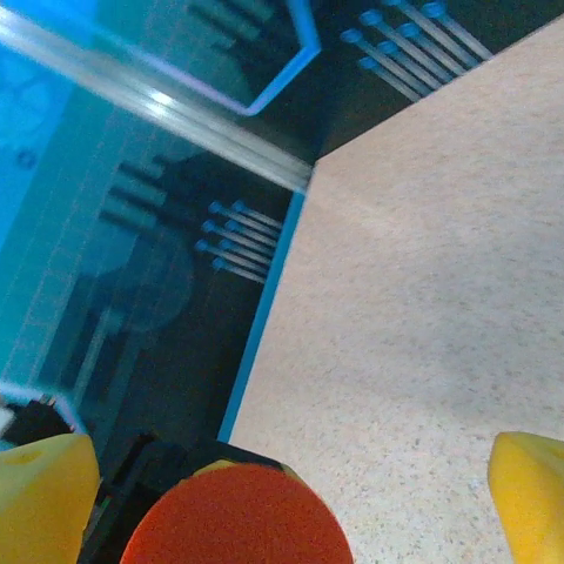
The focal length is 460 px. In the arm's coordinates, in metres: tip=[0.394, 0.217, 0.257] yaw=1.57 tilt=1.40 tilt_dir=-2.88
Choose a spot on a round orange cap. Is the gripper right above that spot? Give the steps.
Round orange cap: pixel (236, 522)
Spot straight below the gripper: right of the picture
Error right in the picture ≈ -0.022 m
Error up in the picture ≈ -0.007 m
Picture right, in the arm's axes = (cos(yaw), sin(yaw)) = (cos(1.57), sin(1.57)) = (0.001, 1.000)
Picture up, in the arm's axes = (-sin(yaw), cos(yaw)) = (-1.000, 0.001)
Move = error right × picture right + error up × picture up = -0.022 × (0.001, 1.000) + (-0.007) × (-1.000, 0.001) = (0.007, -0.022) m
New position = tip + move = (0.394, 0.217) + (0.007, -0.022) = (0.401, 0.195) m
Length of the move = √(0.007² + (-0.022)²) = 0.023 m
Lined up (within 0.02 m)? 0.023 ≥ 0.02, so no
